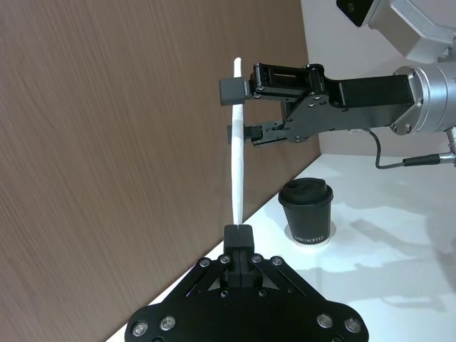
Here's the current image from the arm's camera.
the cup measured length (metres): 0.114
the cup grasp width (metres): 0.073
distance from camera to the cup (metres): 0.448
